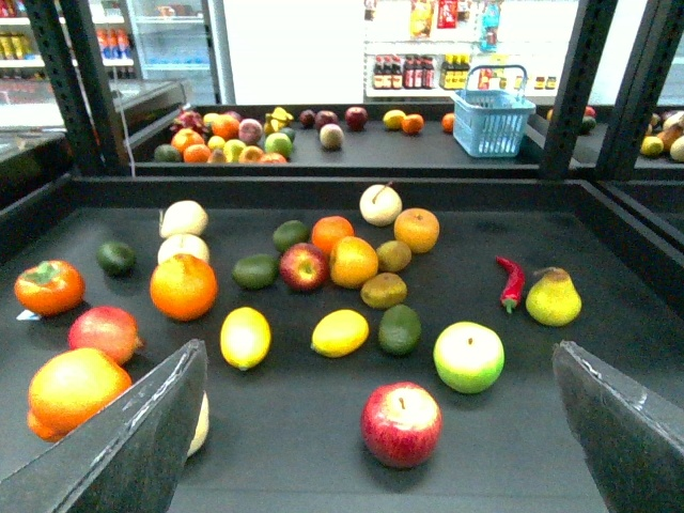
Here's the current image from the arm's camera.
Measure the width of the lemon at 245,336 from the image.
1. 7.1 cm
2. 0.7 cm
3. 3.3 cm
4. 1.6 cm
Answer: 1
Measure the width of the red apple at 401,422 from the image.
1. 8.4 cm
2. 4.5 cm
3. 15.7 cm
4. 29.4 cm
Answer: 1
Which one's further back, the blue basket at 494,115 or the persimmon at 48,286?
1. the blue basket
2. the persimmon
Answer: 1
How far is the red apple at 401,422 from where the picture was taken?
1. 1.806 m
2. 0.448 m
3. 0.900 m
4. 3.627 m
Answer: 2
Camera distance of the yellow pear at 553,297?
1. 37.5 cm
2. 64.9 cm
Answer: 2
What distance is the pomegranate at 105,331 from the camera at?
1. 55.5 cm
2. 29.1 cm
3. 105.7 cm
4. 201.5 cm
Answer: 1
